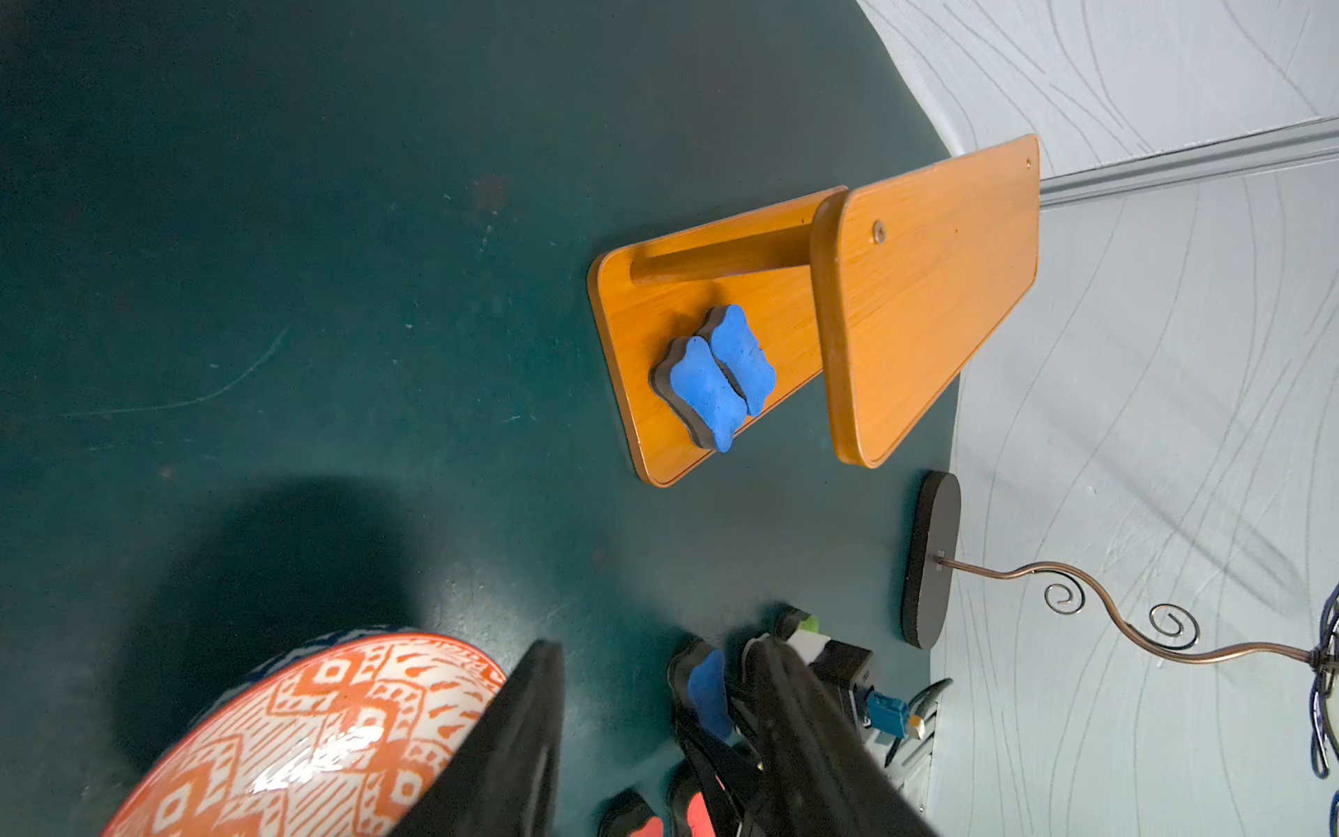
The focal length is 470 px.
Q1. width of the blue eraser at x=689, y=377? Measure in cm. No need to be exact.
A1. around 4 centimetres

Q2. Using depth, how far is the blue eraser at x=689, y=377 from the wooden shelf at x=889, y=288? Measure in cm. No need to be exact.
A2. around 12 centimetres

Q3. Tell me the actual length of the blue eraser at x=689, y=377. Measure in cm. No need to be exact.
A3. around 6 centimetres

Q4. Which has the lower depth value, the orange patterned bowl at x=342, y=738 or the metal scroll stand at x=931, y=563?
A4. the orange patterned bowl

